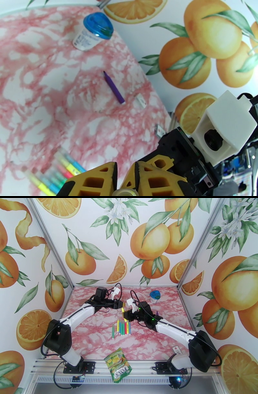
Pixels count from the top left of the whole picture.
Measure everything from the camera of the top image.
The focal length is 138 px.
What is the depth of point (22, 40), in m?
0.237
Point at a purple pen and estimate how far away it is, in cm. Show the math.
Position in the image: (113, 87)
Edge pixels: (103, 71), (122, 103)
Size in pixels = √((122 - 103)² + (103 - 71)²) = 37 px
Real size ≈ 11.6 cm
Distance from the camera = focal length × real size / size in pixels = 138 × 11.6 / 37 = 43.3 cm
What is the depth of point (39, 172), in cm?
18.8
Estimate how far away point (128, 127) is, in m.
0.429
